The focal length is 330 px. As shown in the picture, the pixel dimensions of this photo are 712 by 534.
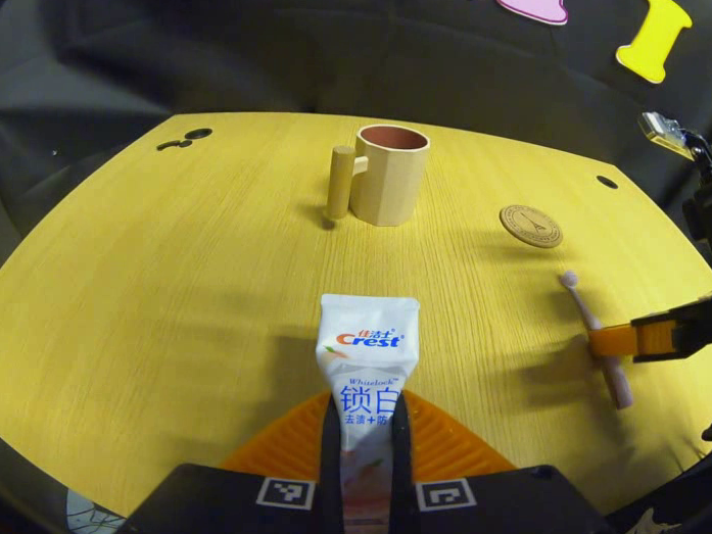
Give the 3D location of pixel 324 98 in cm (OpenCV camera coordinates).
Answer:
(-6.3, -35.8, 53.8)

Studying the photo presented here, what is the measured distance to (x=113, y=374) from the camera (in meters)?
0.190

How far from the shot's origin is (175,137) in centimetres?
48.0

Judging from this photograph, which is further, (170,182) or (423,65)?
(423,65)

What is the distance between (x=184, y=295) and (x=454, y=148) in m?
0.494

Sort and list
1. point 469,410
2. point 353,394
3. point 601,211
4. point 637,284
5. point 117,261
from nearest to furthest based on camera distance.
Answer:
point 353,394 → point 469,410 → point 117,261 → point 637,284 → point 601,211

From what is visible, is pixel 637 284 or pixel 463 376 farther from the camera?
pixel 637 284

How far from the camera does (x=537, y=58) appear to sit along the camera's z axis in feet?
1.305

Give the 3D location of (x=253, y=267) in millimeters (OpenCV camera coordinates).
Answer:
(-93, 1, 288)

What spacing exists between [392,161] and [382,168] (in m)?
0.013

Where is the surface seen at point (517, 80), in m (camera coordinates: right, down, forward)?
(0.293, -0.387, 0.452)

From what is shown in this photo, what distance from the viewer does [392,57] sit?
17.76 inches

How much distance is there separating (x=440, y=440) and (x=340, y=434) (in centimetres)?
3.7

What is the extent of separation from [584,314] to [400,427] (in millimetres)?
280

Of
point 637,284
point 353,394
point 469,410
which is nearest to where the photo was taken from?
point 353,394

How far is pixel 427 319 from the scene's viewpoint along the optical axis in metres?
0.266

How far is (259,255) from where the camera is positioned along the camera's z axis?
29.9 centimetres

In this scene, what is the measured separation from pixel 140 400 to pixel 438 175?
464 millimetres

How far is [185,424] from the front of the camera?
0.177m

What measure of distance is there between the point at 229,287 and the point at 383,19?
50.8 centimetres

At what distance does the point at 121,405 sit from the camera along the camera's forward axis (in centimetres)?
17.3

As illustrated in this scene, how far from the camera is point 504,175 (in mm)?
474
